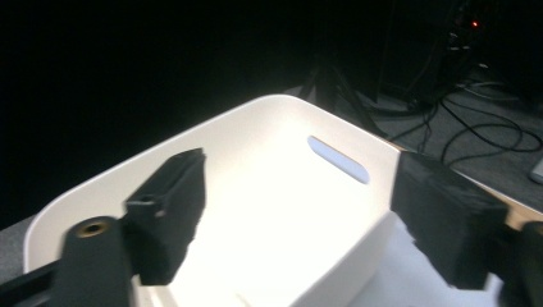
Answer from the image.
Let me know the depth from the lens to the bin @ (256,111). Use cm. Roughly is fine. approximately 30 cm
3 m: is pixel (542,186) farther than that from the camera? no
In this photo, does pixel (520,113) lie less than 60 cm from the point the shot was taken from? no
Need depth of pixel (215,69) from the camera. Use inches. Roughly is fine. approximately 49 in
